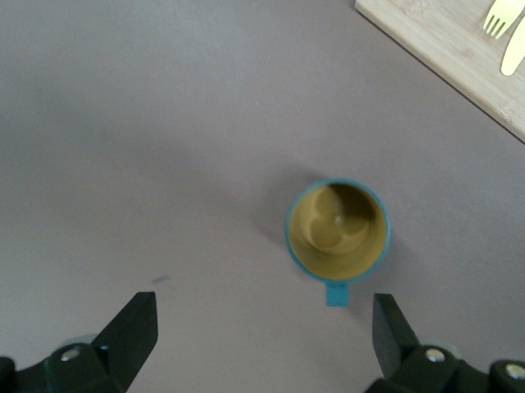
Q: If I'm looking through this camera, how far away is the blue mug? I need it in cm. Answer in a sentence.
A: The blue mug appears at a camera distance of 38.3 cm.
